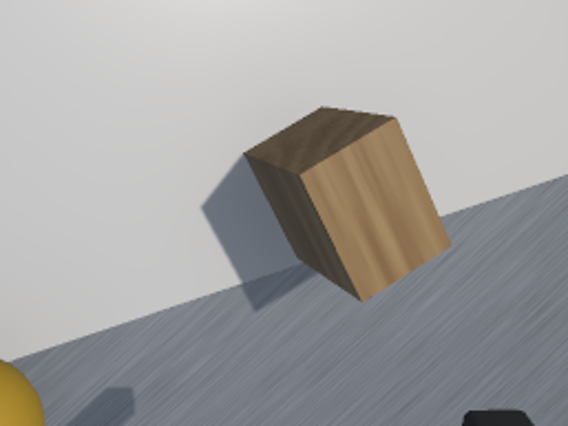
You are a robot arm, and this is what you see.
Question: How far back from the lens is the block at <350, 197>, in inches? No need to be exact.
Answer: About 7 inches

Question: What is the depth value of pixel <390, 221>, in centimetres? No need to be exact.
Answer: About 18 centimetres

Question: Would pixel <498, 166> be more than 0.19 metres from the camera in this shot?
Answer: Yes

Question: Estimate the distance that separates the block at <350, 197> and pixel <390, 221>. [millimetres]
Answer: About 13 millimetres

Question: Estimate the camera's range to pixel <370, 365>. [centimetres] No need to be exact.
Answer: About 25 centimetres

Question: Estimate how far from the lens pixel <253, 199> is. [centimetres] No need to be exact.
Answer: About 22 centimetres

